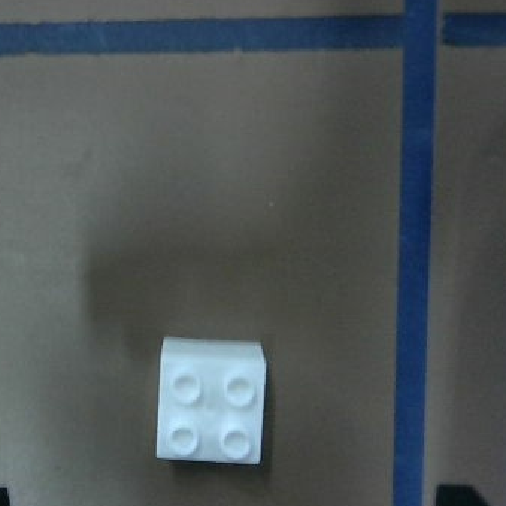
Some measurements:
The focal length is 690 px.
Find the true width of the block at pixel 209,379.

around 3.2 cm

